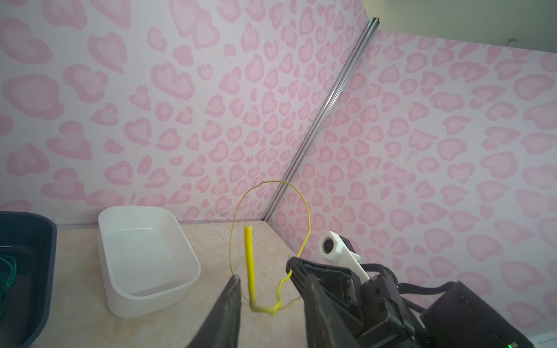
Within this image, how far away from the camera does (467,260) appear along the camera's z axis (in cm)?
57.8

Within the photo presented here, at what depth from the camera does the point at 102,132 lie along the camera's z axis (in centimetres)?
42.0

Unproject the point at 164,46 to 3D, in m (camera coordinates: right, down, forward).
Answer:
(-0.232, -0.261, 0.426)

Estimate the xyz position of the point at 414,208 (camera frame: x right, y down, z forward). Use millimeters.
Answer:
(492, 110, 669)

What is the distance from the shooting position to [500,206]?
0.56 meters

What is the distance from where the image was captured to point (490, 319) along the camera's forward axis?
17.6 centimetres

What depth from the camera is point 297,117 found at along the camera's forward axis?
81.9 cm

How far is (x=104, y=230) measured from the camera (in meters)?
0.45

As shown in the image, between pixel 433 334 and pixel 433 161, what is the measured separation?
624 millimetres

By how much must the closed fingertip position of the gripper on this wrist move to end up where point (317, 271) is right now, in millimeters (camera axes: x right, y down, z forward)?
(51, 48, 118)

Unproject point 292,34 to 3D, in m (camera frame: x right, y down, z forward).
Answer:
(0.068, -0.416, 0.624)

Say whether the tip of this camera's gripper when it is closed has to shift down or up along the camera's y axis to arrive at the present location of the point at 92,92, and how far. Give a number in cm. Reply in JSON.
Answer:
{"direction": "up", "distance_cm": 20.1}

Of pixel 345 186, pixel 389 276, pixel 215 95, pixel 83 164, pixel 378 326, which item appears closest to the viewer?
pixel 378 326

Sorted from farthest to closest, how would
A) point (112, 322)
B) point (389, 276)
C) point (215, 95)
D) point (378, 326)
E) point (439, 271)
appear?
1. point (439, 271)
2. point (215, 95)
3. point (112, 322)
4. point (389, 276)
5. point (378, 326)

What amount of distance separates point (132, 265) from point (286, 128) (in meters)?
0.64

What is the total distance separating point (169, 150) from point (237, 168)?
0.25 meters

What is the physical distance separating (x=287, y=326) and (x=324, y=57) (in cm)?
85.2

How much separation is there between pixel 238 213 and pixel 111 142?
1.713 ft

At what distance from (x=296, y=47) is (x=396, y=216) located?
649 mm

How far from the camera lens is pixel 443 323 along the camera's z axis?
0.20 metres

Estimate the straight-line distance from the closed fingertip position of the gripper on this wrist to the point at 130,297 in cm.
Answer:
34.7

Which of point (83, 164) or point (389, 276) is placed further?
point (83, 164)

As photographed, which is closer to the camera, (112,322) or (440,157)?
(112,322)

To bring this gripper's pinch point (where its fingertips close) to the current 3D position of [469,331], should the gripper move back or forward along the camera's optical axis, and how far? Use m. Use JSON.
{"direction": "forward", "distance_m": 0.087}

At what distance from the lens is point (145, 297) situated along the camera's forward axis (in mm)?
329

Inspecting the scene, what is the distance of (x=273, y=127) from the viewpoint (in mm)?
754

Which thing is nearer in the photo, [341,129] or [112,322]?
[112,322]
